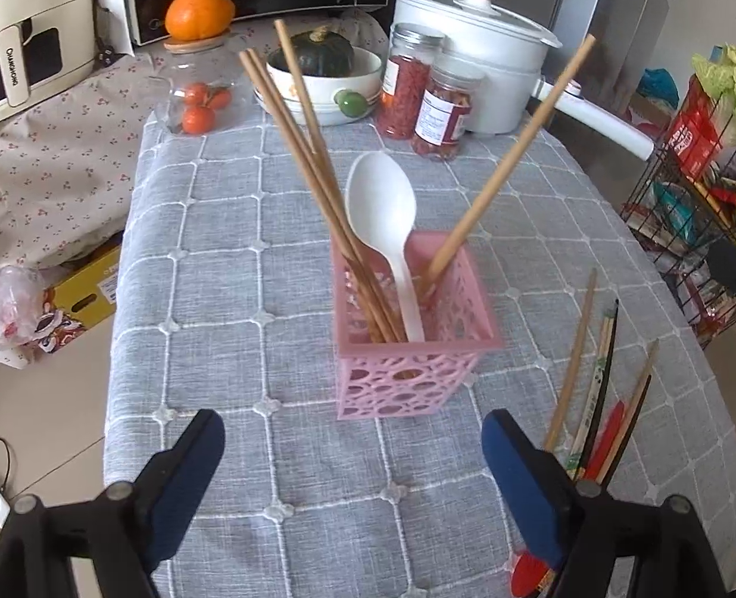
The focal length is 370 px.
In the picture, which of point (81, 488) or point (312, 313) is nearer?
point (312, 313)

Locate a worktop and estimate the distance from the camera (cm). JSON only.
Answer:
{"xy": [225, 276], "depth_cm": 28.2}

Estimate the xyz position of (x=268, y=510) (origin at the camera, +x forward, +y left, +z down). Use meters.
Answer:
(0.189, 0.059, 0.127)

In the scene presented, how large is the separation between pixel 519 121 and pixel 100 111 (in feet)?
2.189

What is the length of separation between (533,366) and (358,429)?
0.497 ft

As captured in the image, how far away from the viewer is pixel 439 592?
0.167m

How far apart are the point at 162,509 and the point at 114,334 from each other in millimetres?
252

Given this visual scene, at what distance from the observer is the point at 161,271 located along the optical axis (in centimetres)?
27.5

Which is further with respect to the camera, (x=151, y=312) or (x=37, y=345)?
(x=37, y=345)

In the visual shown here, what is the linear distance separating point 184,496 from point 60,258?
58.4 cm

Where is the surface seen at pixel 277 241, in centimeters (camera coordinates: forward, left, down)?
(31.1, 7.8, -5.1)

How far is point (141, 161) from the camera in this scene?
38.2cm

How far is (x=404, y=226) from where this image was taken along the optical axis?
18.9 cm

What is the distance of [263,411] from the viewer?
225mm

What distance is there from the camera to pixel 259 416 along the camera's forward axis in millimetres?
224

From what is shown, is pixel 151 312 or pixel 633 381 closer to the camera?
pixel 151 312

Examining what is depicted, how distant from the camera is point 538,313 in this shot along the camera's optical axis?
1.004ft

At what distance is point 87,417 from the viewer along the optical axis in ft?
1.529
